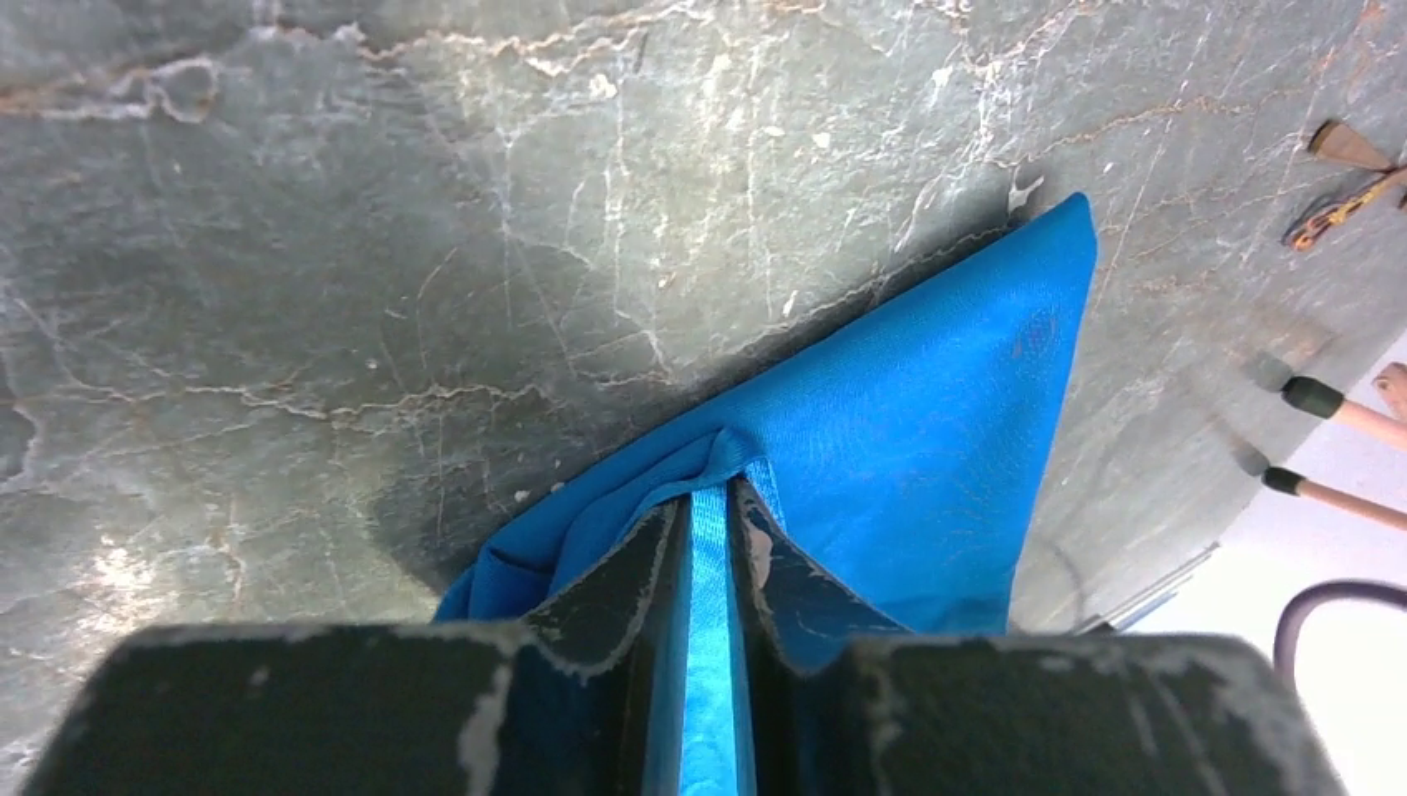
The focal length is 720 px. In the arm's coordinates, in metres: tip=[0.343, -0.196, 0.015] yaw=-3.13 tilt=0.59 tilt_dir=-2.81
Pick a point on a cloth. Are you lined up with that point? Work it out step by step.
Cloth: at (710, 498)
Going straight down, the gripper lands at: (689, 470)
Offset right in the picture ≈ -0.003 m
Offset up in the picture ≈ 0.006 m, ignoring height (the point only appears below the landing spot because of the viewpoint)
Picture right, in the arm's axes = (cos(yaw), sin(yaw)) = (cos(-3.13), sin(-3.13)) = (-1.000, -0.012)
Picture up, in the arm's axes = (-sin(yaw), cos(yaw)) = (0.012, -1.000)
Move = offset right · picture right + offset up · picture up = -0.003 · (-1.000, -0.012) + 0.006 · (0.012, -1.000) = (0.003, -0.006) m
Goal = tip + move = (0.343, -0.196) + (0.003, -0.006) = (0.346, -0.202) m
Length of the move = √(0.003² + (-0.006)²) = 0.007 m
Lined up (within 0.02 m)? 0.007 < 0.02, so yes
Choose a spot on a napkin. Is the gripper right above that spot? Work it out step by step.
Napkin: at (931, 415)
Going straight down, the gripper lands at: (689, 470)
Offset right in the picture ≈ 0.061 m
Offset up in the picture ≈ -0.004 m
Picture right, in the arm's axes = (cos(yaw), sin(yaw)) = (cos(-3.13), sin(-3.13)) = (-1.000, -0.012)
Picture up, in the arm's axes = (-sin(yaw), cos(yaw)) = (0.012, -1.000)
Move = offset right · picture right + offset up · picture up = 0.061 · (-1.000, -0.012) + (-0.004) · (0.012, -1.000) = (-0.061, 0.003) m
Goal = tip + move = (0.343, -0.196) + (-0.061, 0.003) = (0.282, -0.193) m
Length of the move = √((-0.061)² + 0.003²) = 0.061 m
Lined up (within 0.02 m)? 0.061 ≥ 0.02, so no
